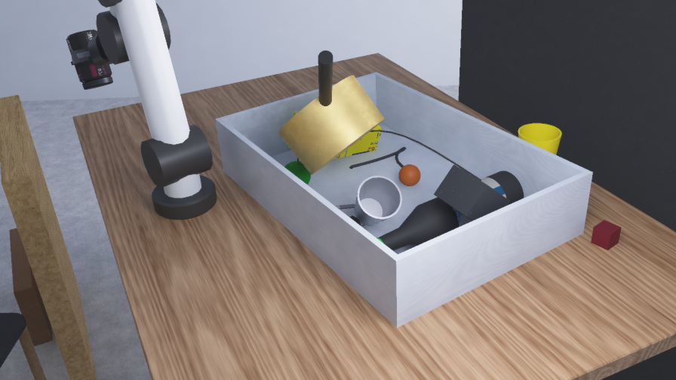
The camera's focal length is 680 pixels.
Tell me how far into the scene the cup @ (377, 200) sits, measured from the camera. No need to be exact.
The camera is 119 centimetres from the cup @ (377, 200).
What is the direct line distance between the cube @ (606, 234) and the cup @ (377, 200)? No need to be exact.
Straight line: 38 centimetres.
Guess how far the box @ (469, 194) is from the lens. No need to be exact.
The box @ (469, 194) sits about 103 centimetres away.
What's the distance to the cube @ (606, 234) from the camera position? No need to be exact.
Estimated at 111 centimetres.
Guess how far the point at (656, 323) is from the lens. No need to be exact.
96 centimetres, roughly.
